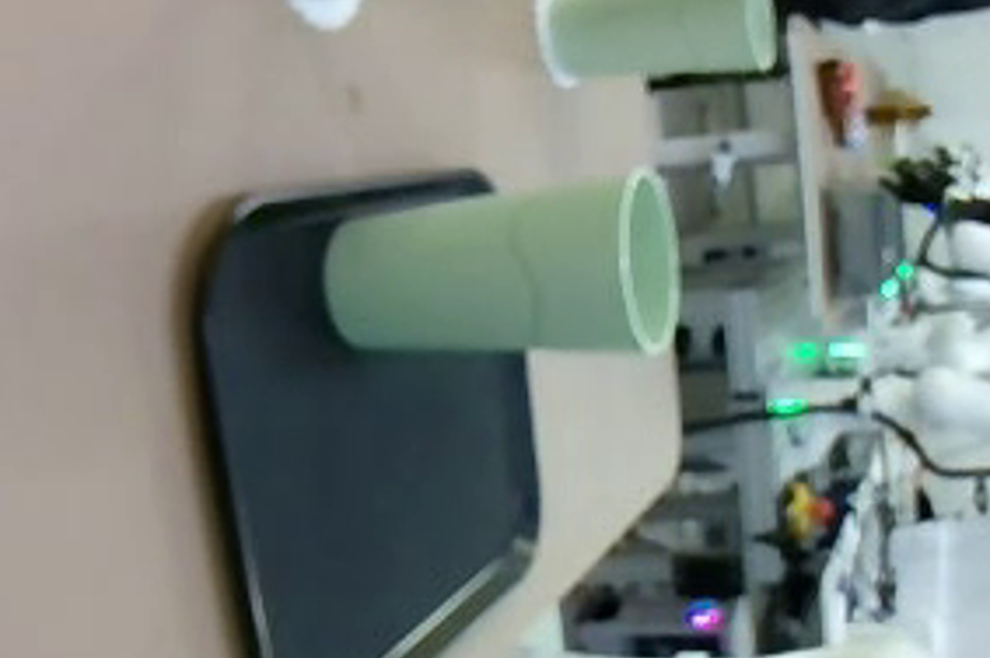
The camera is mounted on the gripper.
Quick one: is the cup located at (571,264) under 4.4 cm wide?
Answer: No.
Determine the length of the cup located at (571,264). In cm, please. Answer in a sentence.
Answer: Tip to tip, the cup located at (571,264) measures about 17.5 cm.
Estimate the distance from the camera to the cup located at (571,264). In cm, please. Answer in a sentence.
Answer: The estimated depth of the cup located at (571,264) from the camera is 56.8 cm.
